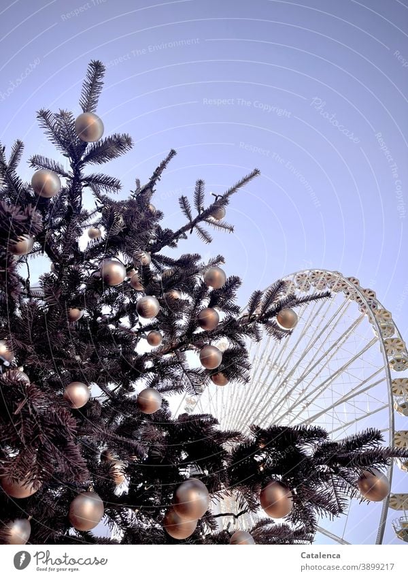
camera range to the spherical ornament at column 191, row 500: 1.3 m.
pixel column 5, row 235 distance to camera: 1.2 m.
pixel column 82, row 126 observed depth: 1.4 m.
